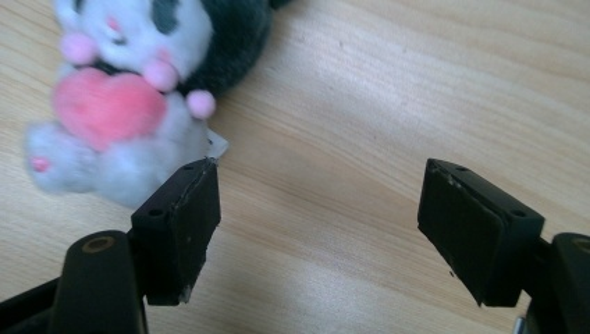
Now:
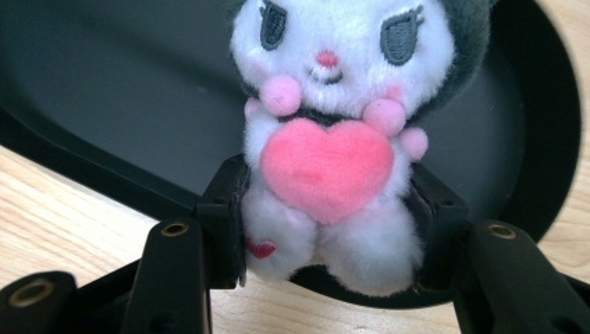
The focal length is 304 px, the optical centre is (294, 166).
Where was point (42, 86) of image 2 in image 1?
out of view
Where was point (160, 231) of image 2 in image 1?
on the gripper
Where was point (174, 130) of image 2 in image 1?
out of view
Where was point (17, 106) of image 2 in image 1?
out of view
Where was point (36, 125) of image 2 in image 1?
out of view
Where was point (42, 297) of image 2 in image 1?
on the gripper
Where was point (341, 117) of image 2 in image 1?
moved
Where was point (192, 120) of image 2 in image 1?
out of view
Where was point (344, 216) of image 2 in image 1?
moved
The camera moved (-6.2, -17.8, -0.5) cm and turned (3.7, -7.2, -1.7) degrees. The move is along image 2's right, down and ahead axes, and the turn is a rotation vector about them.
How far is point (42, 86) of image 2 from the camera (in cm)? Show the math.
Same point in image 1: out of view, so can't triangulate
Depth by eye ≈ 15.3 cm
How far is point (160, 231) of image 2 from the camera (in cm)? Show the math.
Same point in image 1: it moves with the camera, so can't triangulate
Depth by eye ≈ 6.9 cm
